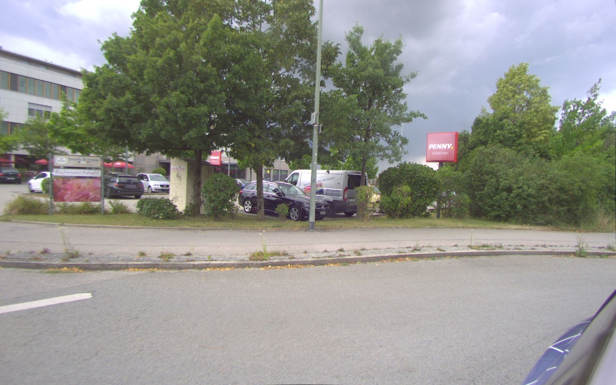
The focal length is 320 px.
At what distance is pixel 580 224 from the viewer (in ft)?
38.4

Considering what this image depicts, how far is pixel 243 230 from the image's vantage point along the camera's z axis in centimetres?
810

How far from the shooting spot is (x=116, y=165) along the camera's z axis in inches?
1790

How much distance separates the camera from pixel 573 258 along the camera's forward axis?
7.10m

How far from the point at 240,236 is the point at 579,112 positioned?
18.6 metres

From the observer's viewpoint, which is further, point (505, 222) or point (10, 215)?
point (505, 222)

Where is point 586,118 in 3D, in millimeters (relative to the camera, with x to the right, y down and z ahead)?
(14413, -3457, 16276)

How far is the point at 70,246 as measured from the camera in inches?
233

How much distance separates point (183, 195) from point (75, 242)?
540 centimetres

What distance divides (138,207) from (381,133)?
9469 mm

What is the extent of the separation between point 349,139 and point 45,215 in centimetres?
1001

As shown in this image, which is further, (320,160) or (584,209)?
(584,209)

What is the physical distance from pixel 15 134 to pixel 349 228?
4034 centimetres

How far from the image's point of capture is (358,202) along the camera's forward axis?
35.7 feet

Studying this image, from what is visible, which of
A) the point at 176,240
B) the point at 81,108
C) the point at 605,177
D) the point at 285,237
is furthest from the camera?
the point at 605,177

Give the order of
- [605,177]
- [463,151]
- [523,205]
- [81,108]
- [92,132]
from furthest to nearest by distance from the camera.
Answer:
[463,151], [605,177], [523,205], [92,132], [81,108]

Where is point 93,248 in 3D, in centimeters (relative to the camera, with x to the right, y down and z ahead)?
(-385, 106, 584)

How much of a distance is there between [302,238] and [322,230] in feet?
3.96

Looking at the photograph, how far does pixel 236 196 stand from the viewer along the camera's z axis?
9.45 metres

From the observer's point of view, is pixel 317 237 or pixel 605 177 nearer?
pixel 317 237

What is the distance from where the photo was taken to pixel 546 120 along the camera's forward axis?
20.4m

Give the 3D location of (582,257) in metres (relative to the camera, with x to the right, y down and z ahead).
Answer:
(6.30, 1.49, 7.22)

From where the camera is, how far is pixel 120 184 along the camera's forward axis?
712 inches
